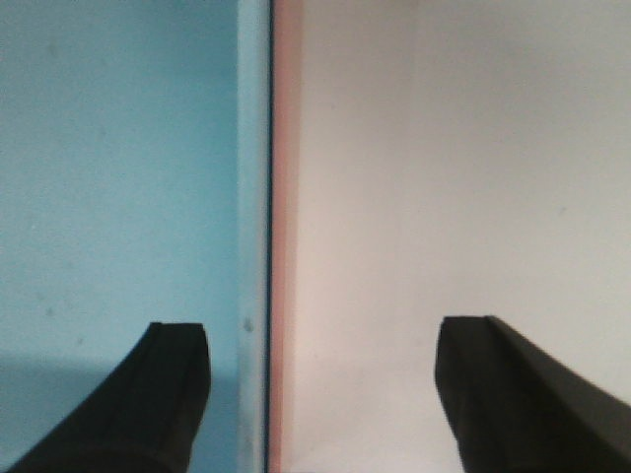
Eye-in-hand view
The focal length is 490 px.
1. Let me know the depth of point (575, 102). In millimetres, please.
The depth is 202 mm.
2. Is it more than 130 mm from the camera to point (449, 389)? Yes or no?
no
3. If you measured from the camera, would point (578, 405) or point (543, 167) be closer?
Point (578, 405) sits closer.
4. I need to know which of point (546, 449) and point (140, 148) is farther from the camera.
My answer is point (140, 148).
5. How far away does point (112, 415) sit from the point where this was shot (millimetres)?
Depth: 78 mm.
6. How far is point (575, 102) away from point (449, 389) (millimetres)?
roughly 151 mm
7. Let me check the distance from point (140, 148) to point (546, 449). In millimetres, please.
They're about 191 mm apart.
